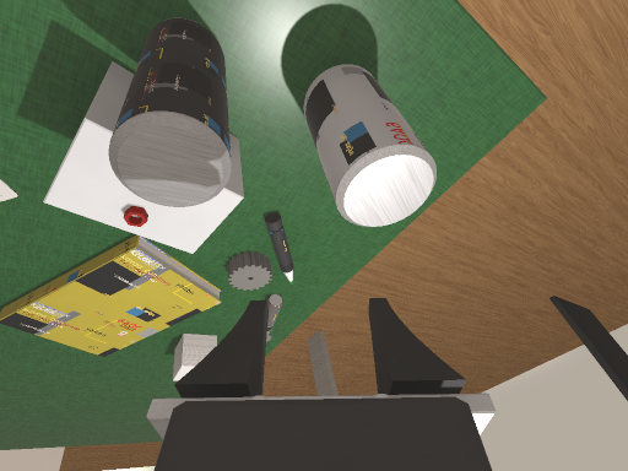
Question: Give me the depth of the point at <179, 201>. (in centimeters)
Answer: 17.2 centimeters

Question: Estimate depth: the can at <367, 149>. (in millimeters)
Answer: 196 millimeters

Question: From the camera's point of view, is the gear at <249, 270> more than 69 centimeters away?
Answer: no

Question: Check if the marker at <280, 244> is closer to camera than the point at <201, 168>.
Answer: no

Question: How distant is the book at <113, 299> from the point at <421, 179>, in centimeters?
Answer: 37.1 centimeters

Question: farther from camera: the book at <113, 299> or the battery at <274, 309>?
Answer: the battery

